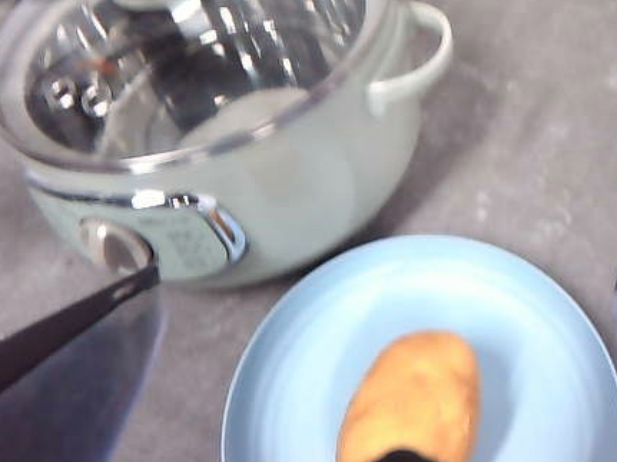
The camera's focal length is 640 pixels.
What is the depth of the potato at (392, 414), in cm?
29.6
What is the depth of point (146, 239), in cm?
33.0
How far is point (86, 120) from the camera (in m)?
0.393
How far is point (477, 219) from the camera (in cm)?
42.0
